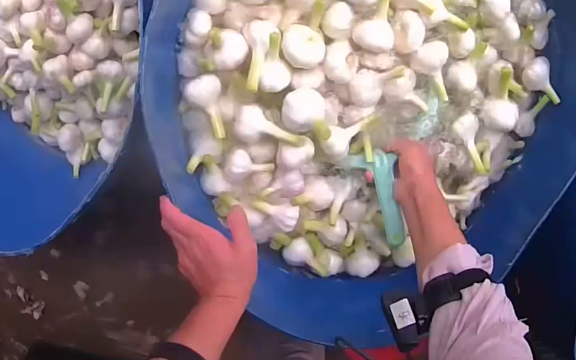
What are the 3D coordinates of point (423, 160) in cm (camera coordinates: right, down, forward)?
(17.3, -2.0, 48.5)

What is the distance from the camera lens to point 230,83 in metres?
0.479

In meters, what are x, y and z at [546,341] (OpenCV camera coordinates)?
(0.491, 0.341, 0.603)

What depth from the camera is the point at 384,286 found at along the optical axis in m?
0.608

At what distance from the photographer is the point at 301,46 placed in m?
0.445

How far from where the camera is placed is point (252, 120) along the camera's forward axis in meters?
0.500

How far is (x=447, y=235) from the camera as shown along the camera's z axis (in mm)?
427

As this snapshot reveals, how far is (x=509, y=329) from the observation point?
0.304 meters

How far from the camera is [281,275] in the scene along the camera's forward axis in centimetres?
59.8

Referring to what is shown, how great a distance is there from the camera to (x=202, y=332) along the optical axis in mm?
362

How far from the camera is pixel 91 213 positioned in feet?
3.103
